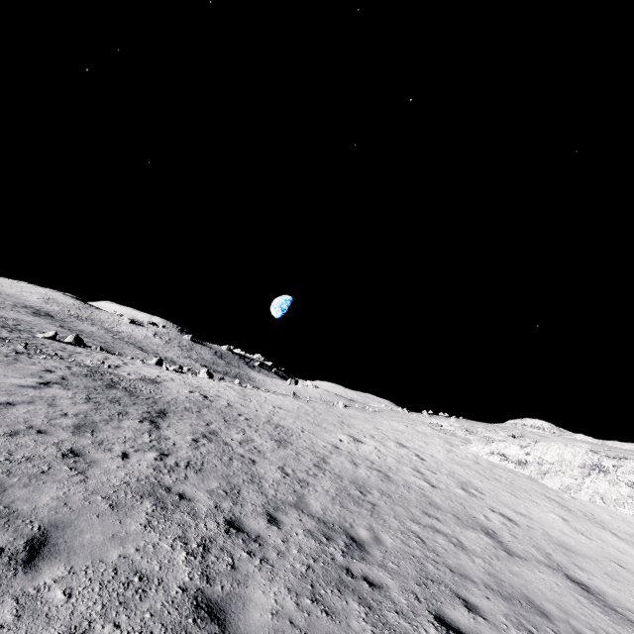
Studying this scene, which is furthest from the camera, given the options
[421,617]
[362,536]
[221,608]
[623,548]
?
[623,548]

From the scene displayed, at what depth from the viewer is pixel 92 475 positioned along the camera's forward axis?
655cm

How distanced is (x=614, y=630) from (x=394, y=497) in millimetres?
5579

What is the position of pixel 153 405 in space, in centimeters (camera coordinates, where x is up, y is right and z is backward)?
(-400, -740, -1431)

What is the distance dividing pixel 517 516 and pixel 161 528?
1274cm

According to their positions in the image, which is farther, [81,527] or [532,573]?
[532,573]

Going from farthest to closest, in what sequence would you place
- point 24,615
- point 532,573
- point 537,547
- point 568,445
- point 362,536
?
point 568,445 > point 537,547 > point 532,573 > point 362,536 > point 24,615

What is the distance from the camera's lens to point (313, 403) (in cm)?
3036

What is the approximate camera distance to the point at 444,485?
1368 cm

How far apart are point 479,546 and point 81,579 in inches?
374

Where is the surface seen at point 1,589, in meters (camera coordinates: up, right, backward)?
(-3.03, -3.50, -3.52)

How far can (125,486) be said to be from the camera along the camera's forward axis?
651cm

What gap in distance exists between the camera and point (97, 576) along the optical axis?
411 cm

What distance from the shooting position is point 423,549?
782cm

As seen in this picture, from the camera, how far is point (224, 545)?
560 centimetres

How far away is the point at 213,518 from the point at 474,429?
78.1 feet

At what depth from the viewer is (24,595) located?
139 inches

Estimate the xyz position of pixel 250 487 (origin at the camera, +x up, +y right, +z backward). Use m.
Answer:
(-4.53, -1.77, -8.40)

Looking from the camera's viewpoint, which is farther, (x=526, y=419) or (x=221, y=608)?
(x=526, y=419)

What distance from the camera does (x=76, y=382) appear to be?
14328mm

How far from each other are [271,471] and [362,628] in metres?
5.92

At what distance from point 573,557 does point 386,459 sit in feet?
24.8

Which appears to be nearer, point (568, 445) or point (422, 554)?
point (422, 554)
